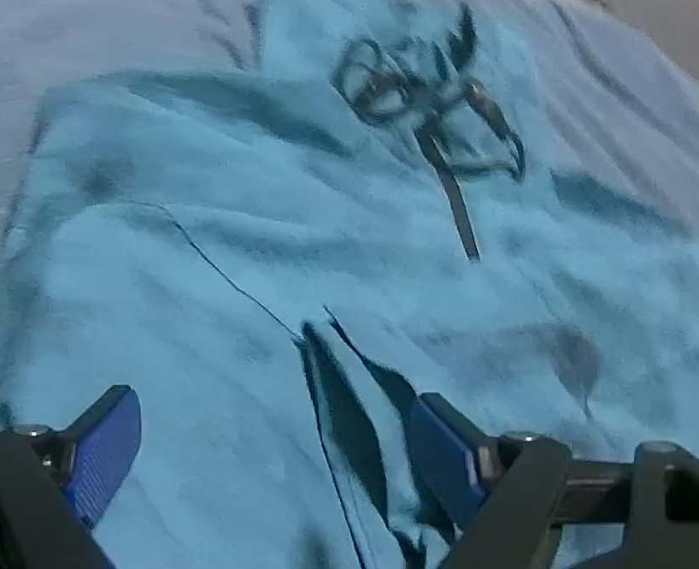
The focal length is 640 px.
pixel 144,130 camera distance - 14 in
the black drawstring at 429,100 range from camera - 20 in
camera range to pixel 409,278 - 15 in
pixel 144,130 distance from the black drawstring at 429,100 - 10 in
